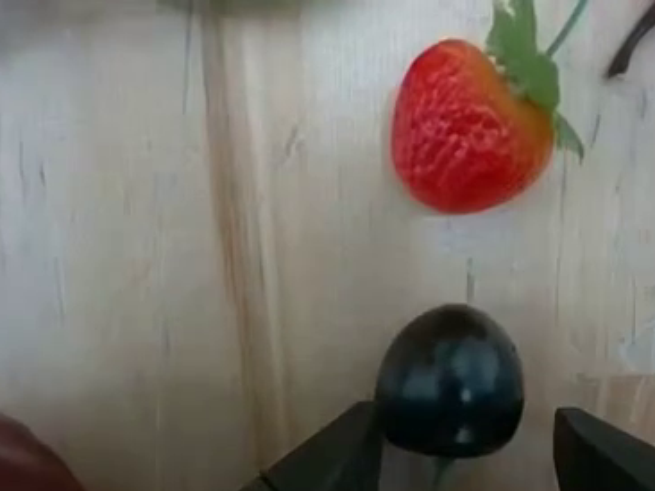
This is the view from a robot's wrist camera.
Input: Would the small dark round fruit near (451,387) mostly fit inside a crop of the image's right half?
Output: yes
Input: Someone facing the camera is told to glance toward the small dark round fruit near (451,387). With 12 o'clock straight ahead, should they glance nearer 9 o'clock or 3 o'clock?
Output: 9 o'clock
